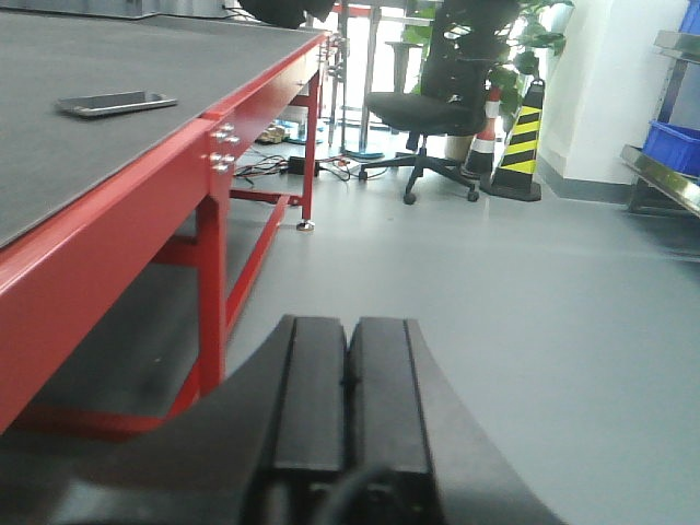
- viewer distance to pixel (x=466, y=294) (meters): 1.9
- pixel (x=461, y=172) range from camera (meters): 3.2
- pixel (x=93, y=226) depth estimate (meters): 0.4
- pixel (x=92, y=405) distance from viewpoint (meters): 1.3
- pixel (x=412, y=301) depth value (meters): 1.9
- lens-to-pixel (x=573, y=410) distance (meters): 1.4
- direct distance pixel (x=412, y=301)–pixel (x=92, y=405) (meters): 1.0
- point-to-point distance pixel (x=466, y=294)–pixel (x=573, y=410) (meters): 0.6
